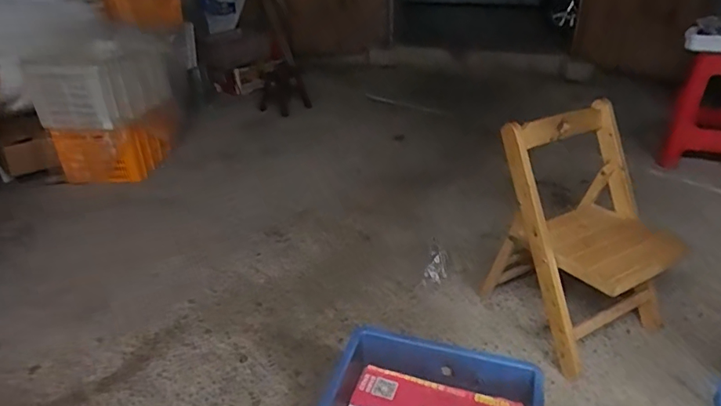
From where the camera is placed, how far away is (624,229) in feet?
3.928

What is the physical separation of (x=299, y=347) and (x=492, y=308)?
52.9 centimetres

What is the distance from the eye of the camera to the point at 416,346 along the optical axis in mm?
772

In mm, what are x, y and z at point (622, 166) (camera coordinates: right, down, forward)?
(652, -91, 1246)

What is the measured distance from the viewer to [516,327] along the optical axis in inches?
52.34

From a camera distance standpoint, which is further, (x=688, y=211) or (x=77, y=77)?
(x=688, y=211)

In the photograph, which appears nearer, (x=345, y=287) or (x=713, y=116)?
(x=345, y=287)

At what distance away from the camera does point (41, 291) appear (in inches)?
58.26

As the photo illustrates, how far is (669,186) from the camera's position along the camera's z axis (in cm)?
205.9

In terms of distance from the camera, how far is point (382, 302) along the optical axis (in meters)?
1.405

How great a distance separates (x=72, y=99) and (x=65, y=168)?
362mm

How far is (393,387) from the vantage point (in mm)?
796

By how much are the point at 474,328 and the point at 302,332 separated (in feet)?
1.509

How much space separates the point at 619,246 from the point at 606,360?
30.5 centimetres

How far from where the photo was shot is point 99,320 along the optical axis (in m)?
1.408

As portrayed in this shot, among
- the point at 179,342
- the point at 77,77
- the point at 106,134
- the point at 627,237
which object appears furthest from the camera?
the point at 106,134

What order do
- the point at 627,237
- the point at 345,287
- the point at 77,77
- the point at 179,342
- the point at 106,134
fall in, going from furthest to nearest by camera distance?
the point at 106,134
the point at 77,77
the point at 345,287
the point at 179,342
the point at 627,237

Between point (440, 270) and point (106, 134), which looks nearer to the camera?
point (440, 270)

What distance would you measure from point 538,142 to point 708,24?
1.361 meters

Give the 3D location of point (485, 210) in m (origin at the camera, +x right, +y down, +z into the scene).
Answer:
(0.471, 0.028, 1.887)

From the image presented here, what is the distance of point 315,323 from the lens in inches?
52.61

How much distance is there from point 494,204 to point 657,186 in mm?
775

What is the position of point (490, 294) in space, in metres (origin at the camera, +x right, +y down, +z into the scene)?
(0.359, 0.252, 1.384)
